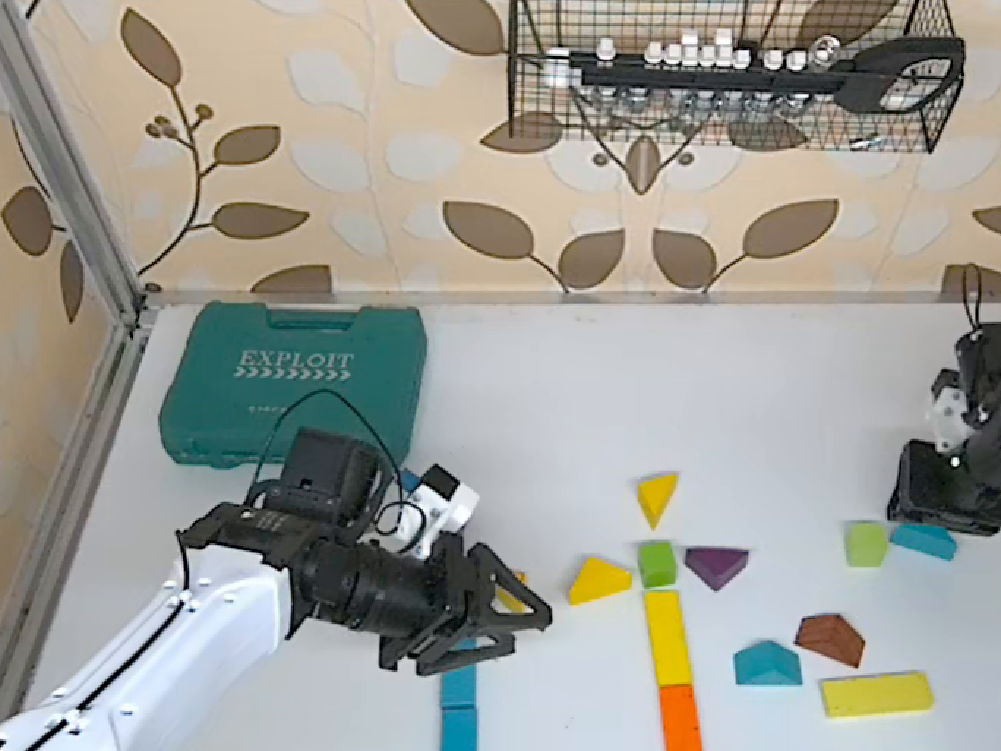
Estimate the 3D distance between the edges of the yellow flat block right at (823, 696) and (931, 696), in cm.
9.3
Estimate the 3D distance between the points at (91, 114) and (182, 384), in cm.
28.6
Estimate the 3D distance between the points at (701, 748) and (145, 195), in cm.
81.0
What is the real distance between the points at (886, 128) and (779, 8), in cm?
17.0
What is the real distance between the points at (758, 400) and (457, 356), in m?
0.337
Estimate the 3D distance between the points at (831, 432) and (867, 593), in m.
0.168
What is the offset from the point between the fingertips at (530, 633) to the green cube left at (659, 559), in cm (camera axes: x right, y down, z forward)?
11.3, -2.7, 19.7
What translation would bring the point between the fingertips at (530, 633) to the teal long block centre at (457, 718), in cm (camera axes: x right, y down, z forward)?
-6.6, 9.3, 10.3
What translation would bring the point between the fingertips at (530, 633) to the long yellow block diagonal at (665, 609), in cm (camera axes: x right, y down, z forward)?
11.7, 1.6, 18.0
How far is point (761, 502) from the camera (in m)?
1.042
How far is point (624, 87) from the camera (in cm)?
89.3
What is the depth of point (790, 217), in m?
1.182
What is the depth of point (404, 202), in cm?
116.4
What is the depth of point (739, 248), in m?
1.215
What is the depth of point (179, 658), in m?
0.525
